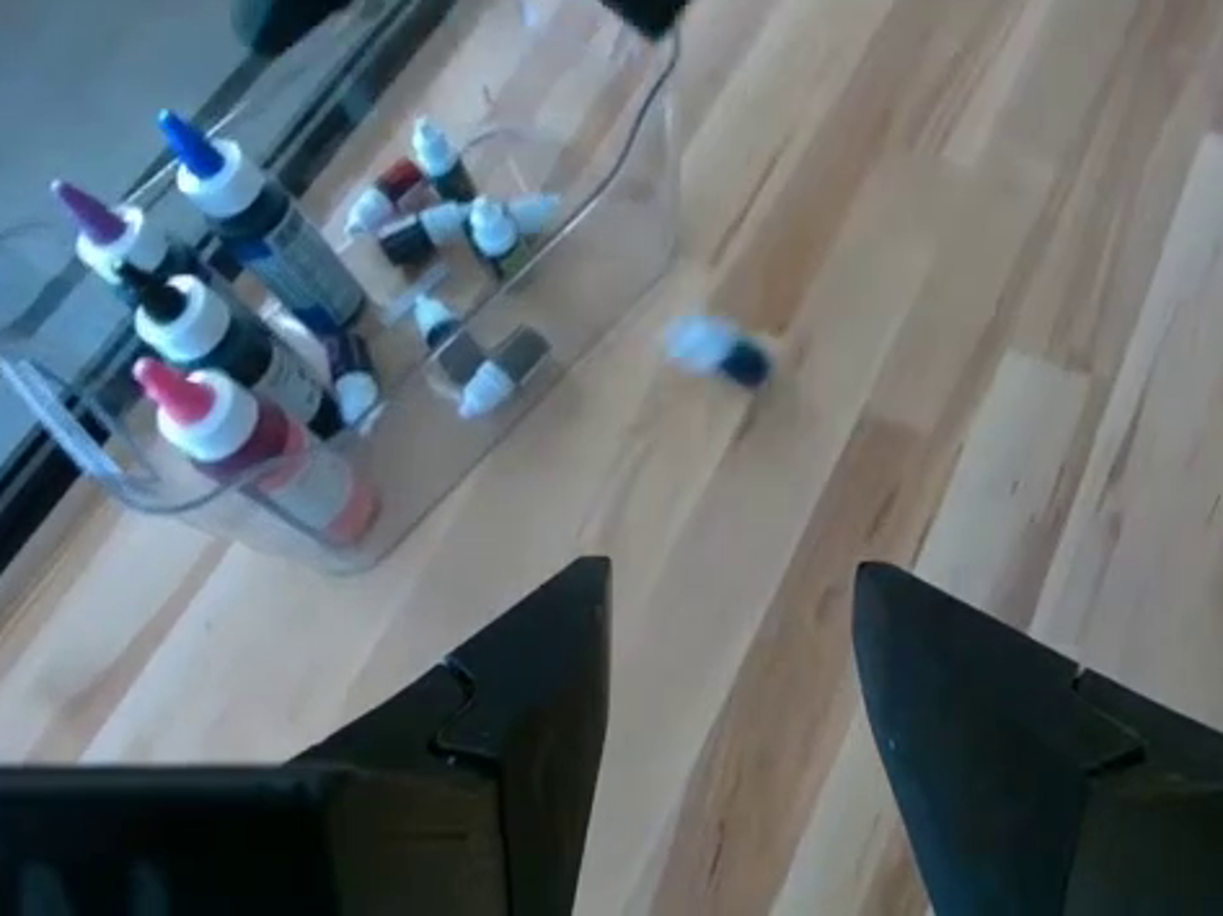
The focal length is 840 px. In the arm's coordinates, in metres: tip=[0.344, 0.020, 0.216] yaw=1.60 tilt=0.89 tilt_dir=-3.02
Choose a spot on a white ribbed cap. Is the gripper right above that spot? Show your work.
White ribbed cap: at (226, 192)
Where the gripper would land: (769, 817)
Gap right in the image ≈ -0.194 m
Gap up in the image ≈ 0.212 m
Image right, in the arm's axes = (cos(yaw), sin(yaw)) = (cos(1.60), sin(1.60)) = (-0.029, 1.000)
Image up, in the arm's axes = (-sin(yaw), cos(yaw)) = (-1.000, -0.029)
Move = gap right × image right + gap up × image up = -0.194 × (-0.029, 1.000) + 0.212 × (-1.000, -0.029) = (-0.206, -0.200) m
Target = tip + move = (0.344, 0.020) + (-0.206, -0.200) = (0.138, -0.180) m
Length of the move = √((-0.206)² + (-0.200)²) = 0.287 m
Lined up (within 0.02 m)? 0.287 ≥ 0.02, so no
